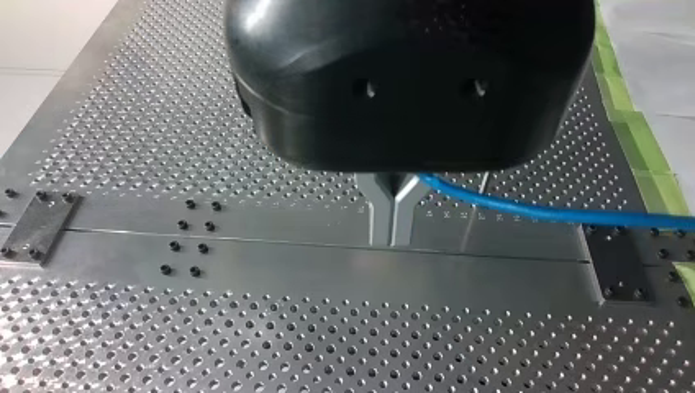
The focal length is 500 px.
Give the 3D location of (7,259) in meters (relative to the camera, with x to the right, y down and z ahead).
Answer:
(-0.361, 0.050, 0.520)

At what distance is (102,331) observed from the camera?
0.475 meters

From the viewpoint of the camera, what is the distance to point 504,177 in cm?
61.5

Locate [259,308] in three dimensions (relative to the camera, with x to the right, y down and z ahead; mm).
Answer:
(-92, 96, 492)

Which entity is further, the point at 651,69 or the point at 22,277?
the point at 651,69

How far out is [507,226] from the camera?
1.856 ft

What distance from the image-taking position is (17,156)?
0.624 meters

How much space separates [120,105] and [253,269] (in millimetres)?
345

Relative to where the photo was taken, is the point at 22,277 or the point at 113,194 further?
the point at 113,194

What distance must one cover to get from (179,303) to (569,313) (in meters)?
0.387

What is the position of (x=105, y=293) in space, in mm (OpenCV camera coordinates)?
(-247, 82, 500)

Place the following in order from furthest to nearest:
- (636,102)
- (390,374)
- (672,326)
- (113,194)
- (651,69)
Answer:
(651,69)
(636,102)
(113,194)
(672,326)
(390,374)

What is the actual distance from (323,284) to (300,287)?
0.024m

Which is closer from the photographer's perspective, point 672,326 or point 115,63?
point 672,326

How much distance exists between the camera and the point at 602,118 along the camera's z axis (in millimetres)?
690

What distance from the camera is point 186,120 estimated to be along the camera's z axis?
26.55 inches

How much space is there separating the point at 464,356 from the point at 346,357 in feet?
0.360

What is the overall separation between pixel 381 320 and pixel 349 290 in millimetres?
45

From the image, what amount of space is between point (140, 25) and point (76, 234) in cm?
43.8

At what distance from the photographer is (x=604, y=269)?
0.525 metres

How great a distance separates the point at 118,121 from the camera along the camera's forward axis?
670 millimetres

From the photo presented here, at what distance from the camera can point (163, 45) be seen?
2.591 ft

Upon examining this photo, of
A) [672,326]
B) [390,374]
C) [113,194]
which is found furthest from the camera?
[113,194]
